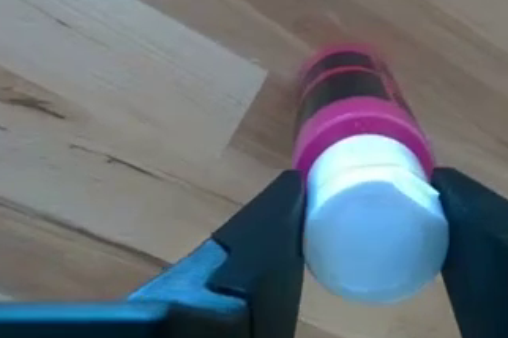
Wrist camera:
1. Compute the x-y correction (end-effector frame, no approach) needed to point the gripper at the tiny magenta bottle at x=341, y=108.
0.7 cm left and 1.3 cm up
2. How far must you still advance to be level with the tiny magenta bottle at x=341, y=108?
1.1 cm
